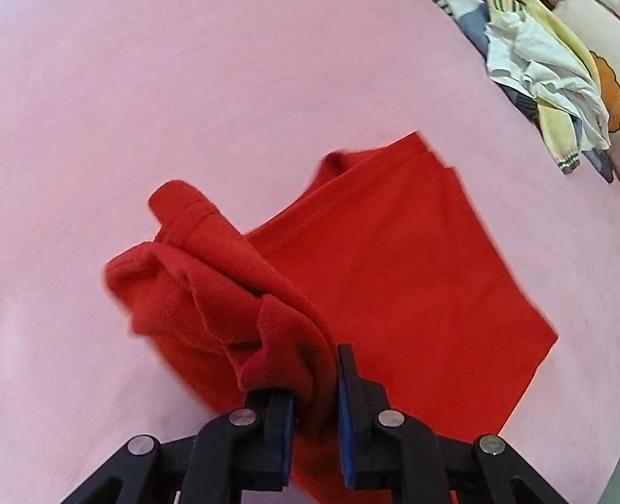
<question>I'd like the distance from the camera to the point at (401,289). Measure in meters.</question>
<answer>0.255 meters</answer>
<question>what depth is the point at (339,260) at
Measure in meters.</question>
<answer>0.247 meters</answer>
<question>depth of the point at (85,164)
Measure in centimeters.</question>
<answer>21.7 centimeters</answer>
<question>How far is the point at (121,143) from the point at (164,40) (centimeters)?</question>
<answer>14.3 centimeters</answer>
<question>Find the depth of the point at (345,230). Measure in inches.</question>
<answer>10.1 inches</answer>
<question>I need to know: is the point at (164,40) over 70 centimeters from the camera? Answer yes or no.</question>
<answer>No</answer>
